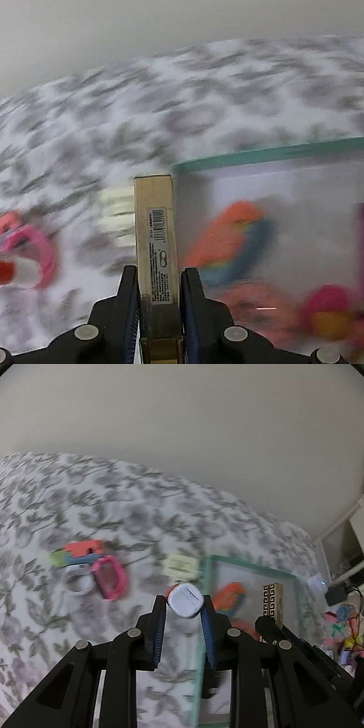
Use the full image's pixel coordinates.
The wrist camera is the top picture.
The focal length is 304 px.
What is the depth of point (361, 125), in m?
0.261
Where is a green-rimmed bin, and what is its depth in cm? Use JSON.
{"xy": [295, 148], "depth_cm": 24.3}
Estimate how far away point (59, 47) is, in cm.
46.0
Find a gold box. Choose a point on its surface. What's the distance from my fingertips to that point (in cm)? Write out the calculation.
Where the fingertips would meet: pixel (159, 279), depth: about 12.9 cm
Gold box: pixel (155, 238), depth: about 11.5 cm
Ahead = object depth - fingertip depth = 11.5 - 12.9 = -1.4 cm
Right of the fingertips: about -0.2 cm
Down from the fingertips: about -2.0 cm
Total distance = sqrt(ahead^2 + right^2 + down^2) = sqrt((-1.4)^2 + (-0.2)^2 + (-2.0)^2) = 2.4 cm
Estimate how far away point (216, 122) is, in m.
0.322
